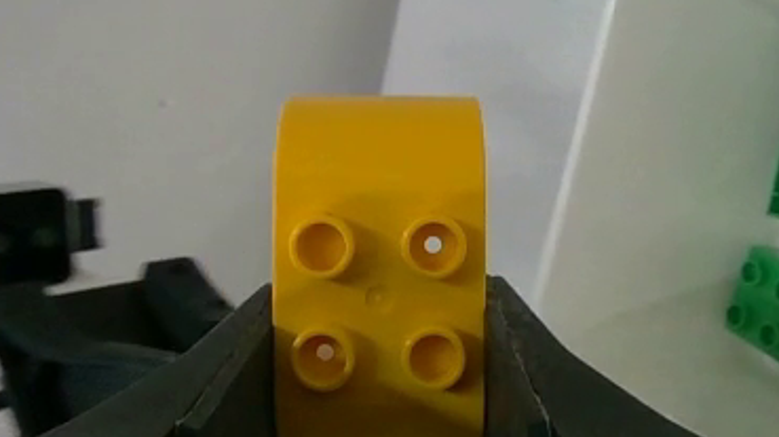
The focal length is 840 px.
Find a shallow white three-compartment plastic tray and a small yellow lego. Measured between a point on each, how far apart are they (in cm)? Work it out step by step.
Shallow white three-compartment plastic tray: at (661, 205), depth ≈ 28.0 cm
Small yellow lego: at (381, 176), depth ≈ 12.4 cm
Offset in the image plane ≈ 8.8 cm
Depth offset = 28.0 − 12.4 = 15.6 cm
Total distance = √(offset in the image plane² + depth offset²) = √(8.8² + 15.6²) = 17.9 cm
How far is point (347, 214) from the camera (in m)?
0.12
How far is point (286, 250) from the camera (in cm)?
12.3
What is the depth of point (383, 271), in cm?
12.3
